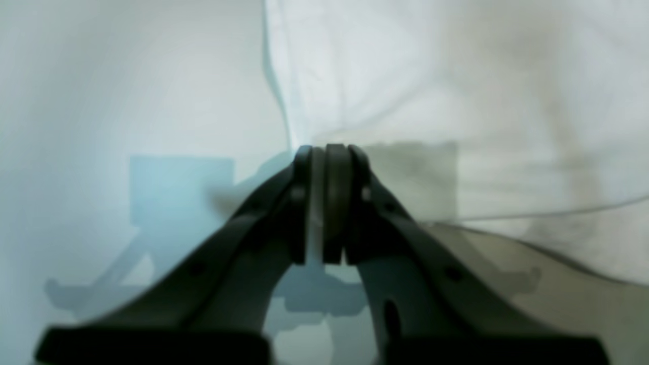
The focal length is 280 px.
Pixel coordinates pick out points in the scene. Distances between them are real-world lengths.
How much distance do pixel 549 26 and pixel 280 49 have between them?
0.420 feet

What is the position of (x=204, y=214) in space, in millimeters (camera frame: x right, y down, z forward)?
(-62, 14, 135)

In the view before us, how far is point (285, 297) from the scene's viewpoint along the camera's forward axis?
148 millimetres

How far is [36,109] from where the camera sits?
0.117 m

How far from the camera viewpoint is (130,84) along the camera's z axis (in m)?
0.119

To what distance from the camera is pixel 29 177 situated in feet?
0.405

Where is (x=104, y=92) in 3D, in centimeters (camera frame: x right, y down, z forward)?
(-9.8, -4.0, 11.8)

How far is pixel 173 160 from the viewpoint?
0.422 ft

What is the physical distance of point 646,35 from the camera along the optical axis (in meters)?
0.133

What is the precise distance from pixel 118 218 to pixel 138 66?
71mm

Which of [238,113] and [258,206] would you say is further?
[238,113]

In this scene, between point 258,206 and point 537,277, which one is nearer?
point 258,206

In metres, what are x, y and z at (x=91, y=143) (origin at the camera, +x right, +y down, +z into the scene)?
(-0.108, -0.019, 0.123)

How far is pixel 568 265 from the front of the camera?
0.520 feet

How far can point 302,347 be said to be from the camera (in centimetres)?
15.5

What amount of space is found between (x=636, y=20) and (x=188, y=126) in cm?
22.4

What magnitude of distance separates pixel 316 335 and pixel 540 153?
154 mm

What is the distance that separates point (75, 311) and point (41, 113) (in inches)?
3.92

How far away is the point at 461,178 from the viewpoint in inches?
5.50

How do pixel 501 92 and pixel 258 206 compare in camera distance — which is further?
pixel 501 92

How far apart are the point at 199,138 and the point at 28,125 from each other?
7.2 centimetres
